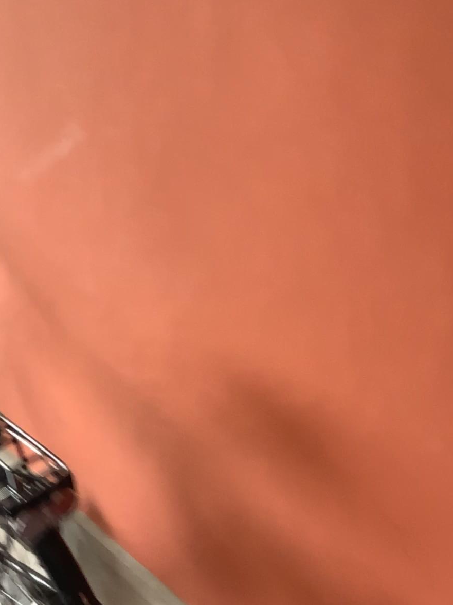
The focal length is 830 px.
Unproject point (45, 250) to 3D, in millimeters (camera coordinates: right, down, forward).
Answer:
(-382, -109, 1742)

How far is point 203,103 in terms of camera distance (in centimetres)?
125

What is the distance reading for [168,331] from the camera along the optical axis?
1448 millimetres

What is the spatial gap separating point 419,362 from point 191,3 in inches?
24.2

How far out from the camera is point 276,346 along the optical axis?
123cm

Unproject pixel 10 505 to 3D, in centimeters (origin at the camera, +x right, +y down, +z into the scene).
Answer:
(-37, 35, 140)

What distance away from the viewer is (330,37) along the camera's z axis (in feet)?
3.40

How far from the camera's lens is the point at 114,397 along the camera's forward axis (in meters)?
1.65

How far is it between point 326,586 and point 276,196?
60 cm

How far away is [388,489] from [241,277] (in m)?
0.38

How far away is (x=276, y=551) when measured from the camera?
1.34 m

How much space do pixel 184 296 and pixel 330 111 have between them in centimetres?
45

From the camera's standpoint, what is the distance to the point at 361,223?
42.0 inches

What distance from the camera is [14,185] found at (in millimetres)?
1784

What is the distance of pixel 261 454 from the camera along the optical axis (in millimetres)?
1319

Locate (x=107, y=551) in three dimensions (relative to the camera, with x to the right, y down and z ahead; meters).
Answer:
(-0.26, 0.55, 1.79)
